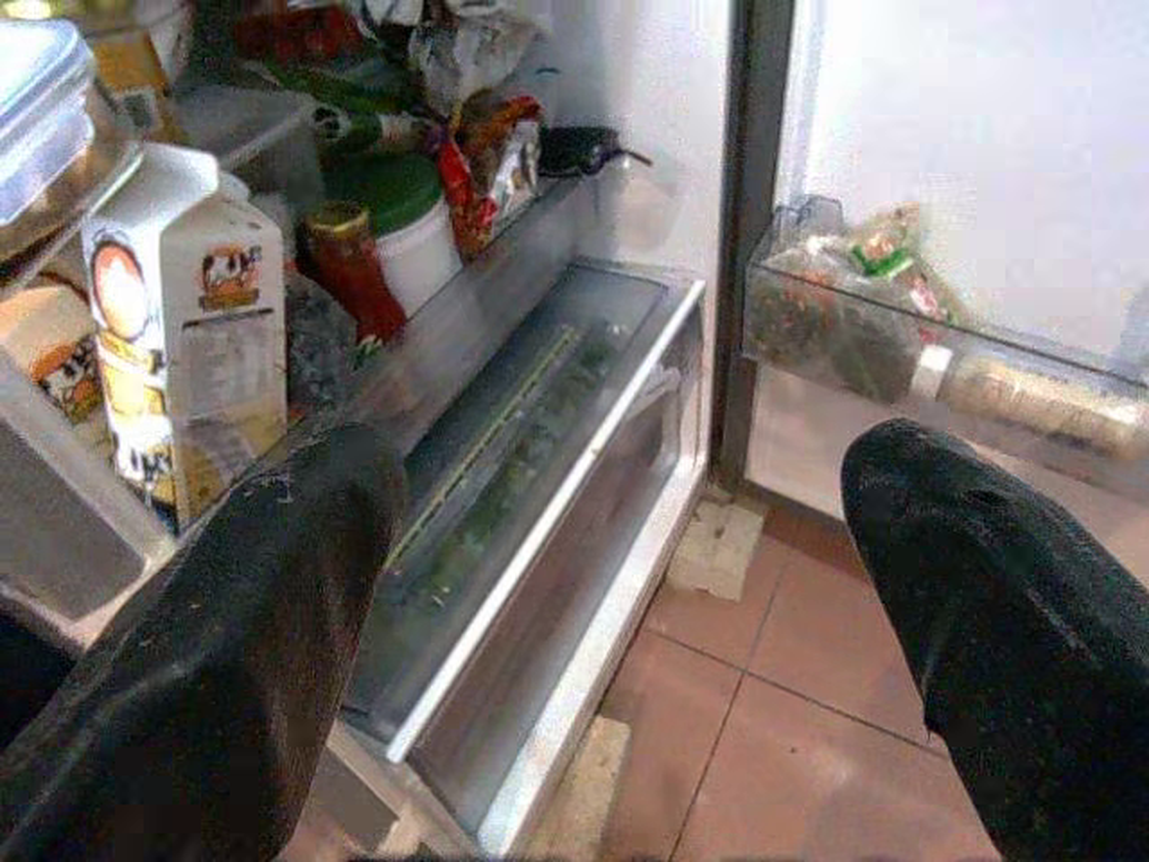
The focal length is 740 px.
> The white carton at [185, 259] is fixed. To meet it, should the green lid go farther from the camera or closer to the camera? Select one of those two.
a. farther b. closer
b. closer
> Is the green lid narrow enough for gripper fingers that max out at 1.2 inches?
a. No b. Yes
a. No
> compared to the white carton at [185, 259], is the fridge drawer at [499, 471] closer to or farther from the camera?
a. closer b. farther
b. farther
